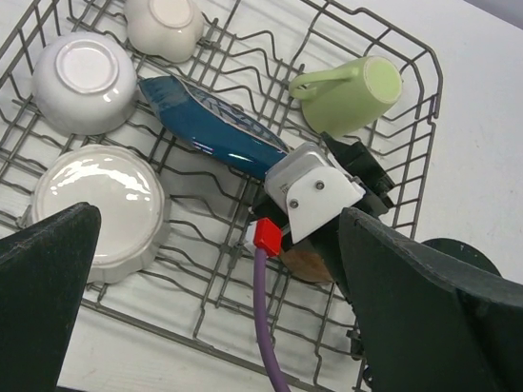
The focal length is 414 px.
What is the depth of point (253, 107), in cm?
52.0
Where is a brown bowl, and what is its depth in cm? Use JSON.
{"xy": [306, 264], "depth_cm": 44.1}
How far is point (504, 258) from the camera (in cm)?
57.9
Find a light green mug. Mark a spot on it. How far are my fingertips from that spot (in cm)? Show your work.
Where the fingertips would meet: pixel (216, 215), depth ≈ 14.9 cm
Light green mug: pixel (349, 92), depth ≈ 46.1 cm
Ahead = object depth - fingertip depth = 46.1 - 14.9 = 31.2 cm
Right of the fingertips ≈ 13.7 cm
Down from the fingertips ≈ -10.2 cm
Distance = √(ahead² + right² + down²) = √(31.2² + 13.7² + (-10.2)²) = 35.6 cm
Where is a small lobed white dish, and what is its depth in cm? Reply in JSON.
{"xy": [163, 21], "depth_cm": 46.3}
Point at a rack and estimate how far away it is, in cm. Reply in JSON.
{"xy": [230, 249], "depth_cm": 46.1}
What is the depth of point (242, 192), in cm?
48.8
